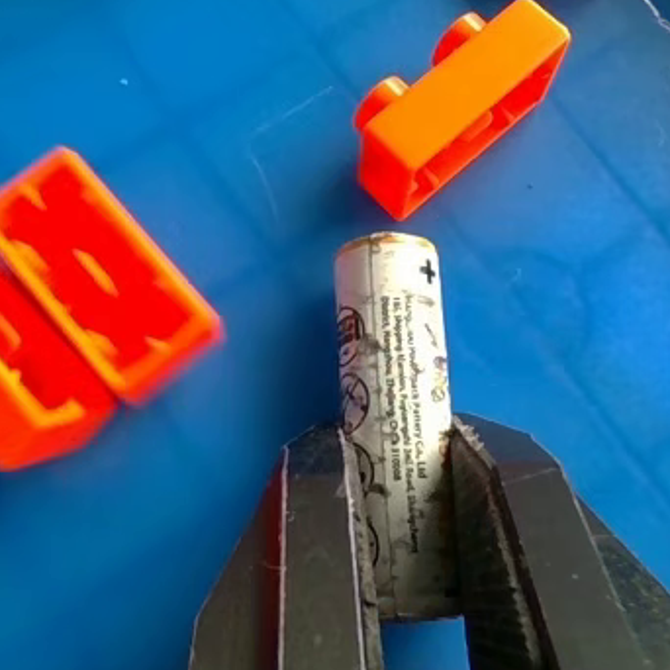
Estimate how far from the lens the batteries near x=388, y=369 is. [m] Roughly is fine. Looking through the camera, the batteries near x=388, y=369 is about 0.09 m away.
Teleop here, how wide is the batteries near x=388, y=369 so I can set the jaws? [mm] In reality, the batteries near x=388, y=369 is 13 mm wide.
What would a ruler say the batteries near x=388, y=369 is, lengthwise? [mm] The overall length of the batteries near x=388, y=369 works out to 48 mm.
